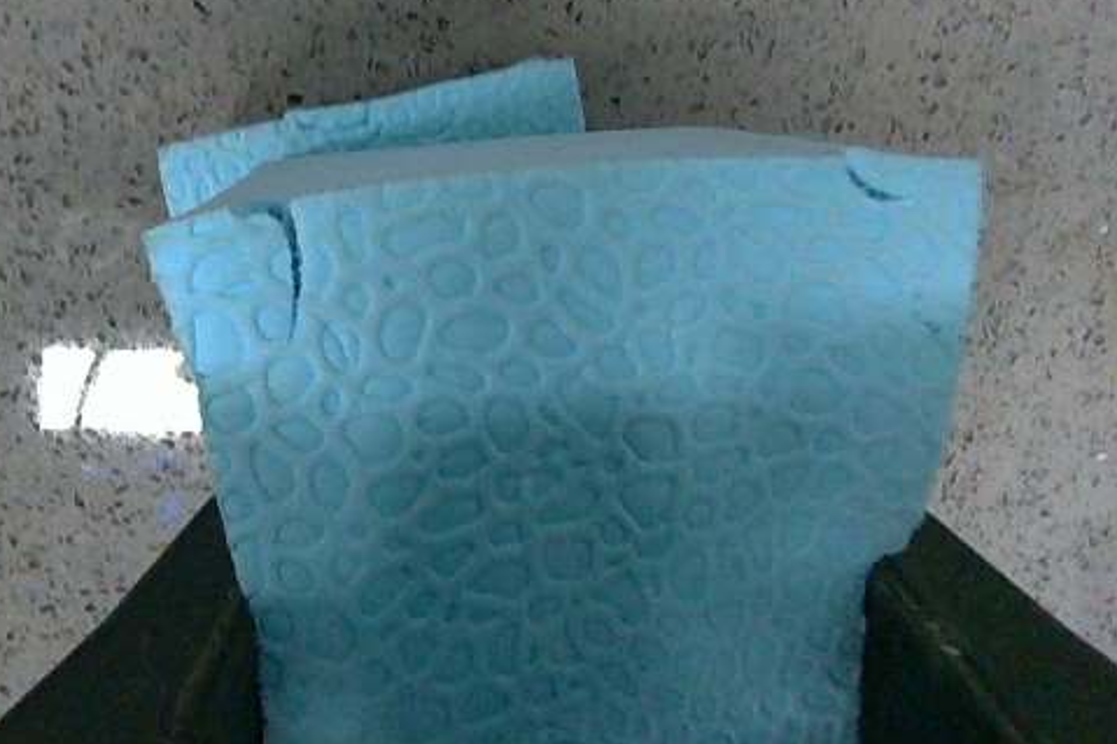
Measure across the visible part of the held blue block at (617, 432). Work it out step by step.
Actual span ≈ 5.5 cm
Opposite edges: (204, 432), (947, 432)
Span in the image = 947 - 204 = 743 px
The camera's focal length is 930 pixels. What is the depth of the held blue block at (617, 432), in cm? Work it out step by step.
Distance = focal length · actual span / span in the image = 930 · 5.5 / 743 = 6.9 cm
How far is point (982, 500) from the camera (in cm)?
21.4
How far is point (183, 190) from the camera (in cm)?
12.4
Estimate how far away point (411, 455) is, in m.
0.066
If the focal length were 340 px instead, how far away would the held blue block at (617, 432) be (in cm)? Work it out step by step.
Distance = focal length · actual span / span in the image = 340 · 5.5 / 743 = 2.5 cm
